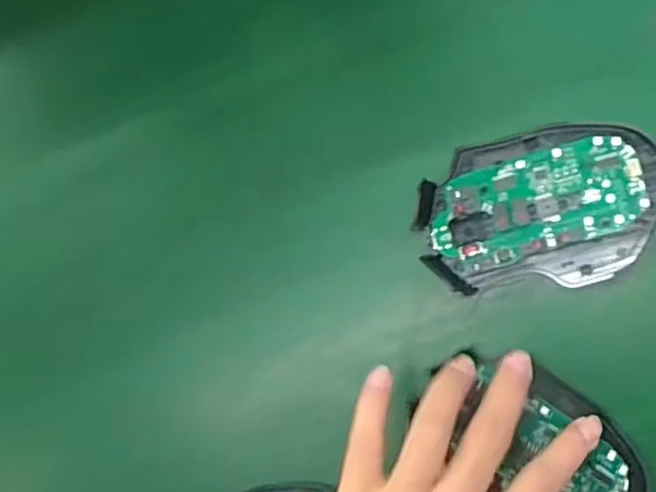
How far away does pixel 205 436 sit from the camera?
1.331 m

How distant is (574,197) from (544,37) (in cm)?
10.1

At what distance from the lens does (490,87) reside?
14.43 inches

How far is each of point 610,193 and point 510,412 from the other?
111 mm

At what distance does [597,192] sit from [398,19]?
0.151 metres

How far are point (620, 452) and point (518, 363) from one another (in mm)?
64

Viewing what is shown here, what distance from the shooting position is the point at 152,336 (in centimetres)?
118.0

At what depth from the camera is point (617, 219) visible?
0.947 feet

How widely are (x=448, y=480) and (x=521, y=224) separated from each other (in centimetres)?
12.2

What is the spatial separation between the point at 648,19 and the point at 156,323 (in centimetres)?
94.3

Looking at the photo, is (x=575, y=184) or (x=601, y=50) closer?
(x=575, y=184)

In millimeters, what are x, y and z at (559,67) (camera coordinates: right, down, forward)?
(124, -94, 346)

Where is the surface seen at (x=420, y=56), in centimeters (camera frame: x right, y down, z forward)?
(5.4, -10.3, 37.9)

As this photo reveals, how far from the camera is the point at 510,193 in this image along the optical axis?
0.999 ft

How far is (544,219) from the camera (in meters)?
0.299

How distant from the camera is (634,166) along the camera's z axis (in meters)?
0.287

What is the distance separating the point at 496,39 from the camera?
1.180ft

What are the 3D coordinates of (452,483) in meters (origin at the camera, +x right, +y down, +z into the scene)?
(0.050, 0.093, 0.250)

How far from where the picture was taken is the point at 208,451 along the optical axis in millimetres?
1341
